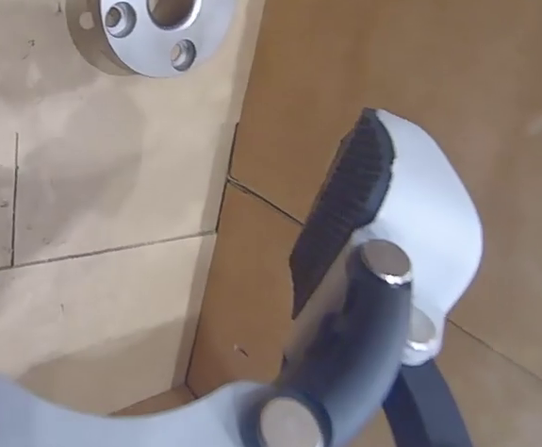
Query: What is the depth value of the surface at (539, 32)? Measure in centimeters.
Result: about 13.9 centimeters
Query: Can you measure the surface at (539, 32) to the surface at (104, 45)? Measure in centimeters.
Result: about 13.2 centimeters
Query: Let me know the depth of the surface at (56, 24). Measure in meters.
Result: about 0.142 meters
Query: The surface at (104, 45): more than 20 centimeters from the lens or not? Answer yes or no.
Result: no
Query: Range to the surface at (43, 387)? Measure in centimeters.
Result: about 22.7 centimeters
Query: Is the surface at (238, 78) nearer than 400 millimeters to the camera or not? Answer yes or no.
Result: yes
